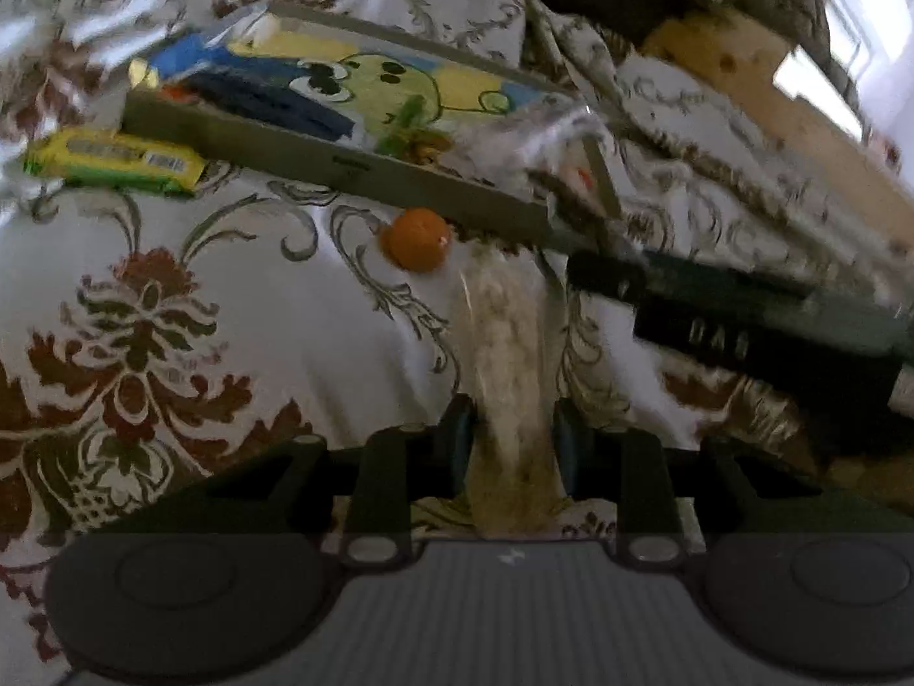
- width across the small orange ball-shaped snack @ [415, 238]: 38 millimeters.
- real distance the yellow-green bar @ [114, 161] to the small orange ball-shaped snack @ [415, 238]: 182 millimeters.
